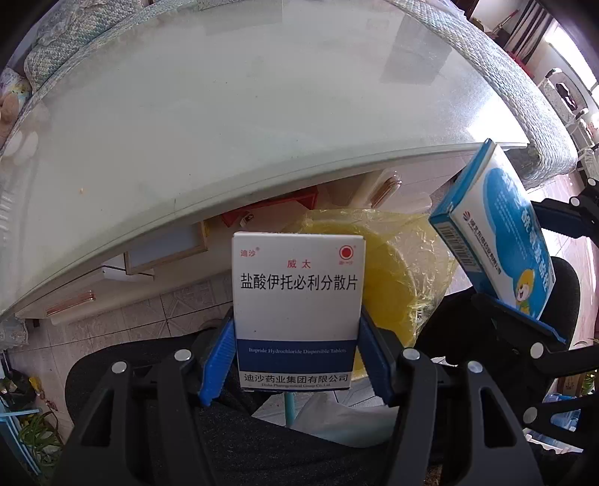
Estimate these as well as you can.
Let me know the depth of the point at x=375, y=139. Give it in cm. I'd say 17.4 centimetres.
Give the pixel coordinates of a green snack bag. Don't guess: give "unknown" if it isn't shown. unknown
